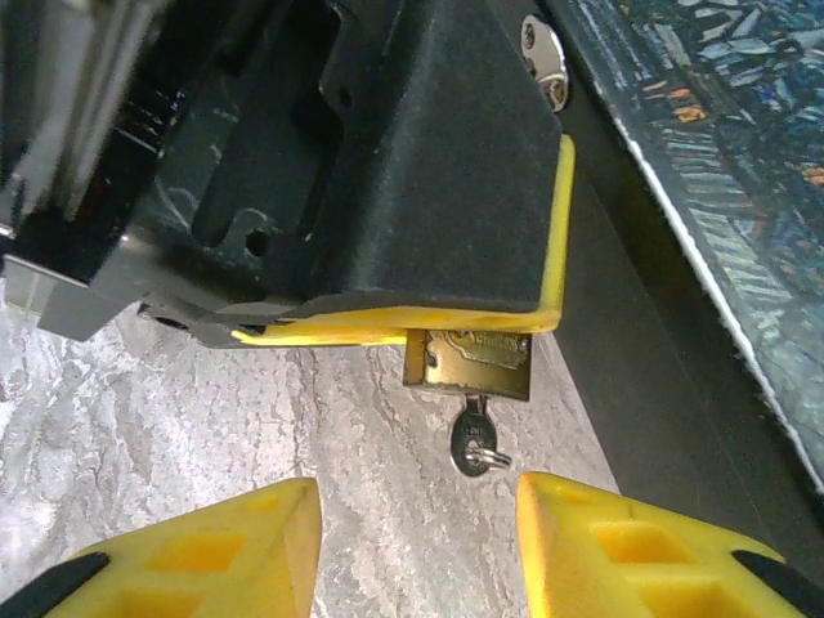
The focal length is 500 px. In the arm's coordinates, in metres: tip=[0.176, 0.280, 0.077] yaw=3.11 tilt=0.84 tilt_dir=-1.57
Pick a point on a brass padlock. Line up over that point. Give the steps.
Brass padlock: at (458, 361)
Spot straight below the gripper: (426, 507)
Error right in the picture ≈ 0.008 m
Error up in the picture ≈ 0.026 m
Picture right, in the arm's axes = (cos(yaw), sin(yaw)) = (cos(3.11), sin(3.11)) = (-1.000, 0.032)
Picture up, in the arm's axes = (-sin(yaw), cos(yaw)) = (-0.032, -1.000)
Move = error right * picture right + error up * picture up = 0.008 * (-1.000, 0.032) + 0.026 * (-0.032, -1.000) = (-0.009, -0.026) m
New position = tip + move = (0.176, 0.280) + (-0.009, -0.026) = (0.167, 0.254) m
Length of the move = sqrt((-0.009)^2 + (-0.026)^2) = 0.028 m
Lined up to begin with (within 0.02 m)? 0.028 >= 0.02, so no
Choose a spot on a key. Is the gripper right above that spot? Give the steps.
Key: at (479, 443)
Spot straight below the gripper: (426, 507)
Error right in the picture ≈ 0.014 m
Error up in the picture ≈ 0.014 m
Picture right, in the arm's axes = (cos(yaw), sin(yaw)) = (cos(3.11), sin(3.11)) = (-1.000, 0.032)
Picture up, in the arm's axes = (-sin(yaw), cos(yaw)) = (-0.032, -1.000)
Move = error right * picture right + error up * picture up = 0.014 * (-1.000, 0.032) + 0.014 * (-0.032, -1.000) = (-0.014, -0.014) m
New position = tip + move = (0.176, 0.280) + (-0.014, -0.014) = (0.162, 0.266) m
Length of the move = sqrt((-0.014)^2 + (-0.014)^2) = 0.01980 m
Lined up (within 0.02 m)? 0.01980 < 0.02, so yes
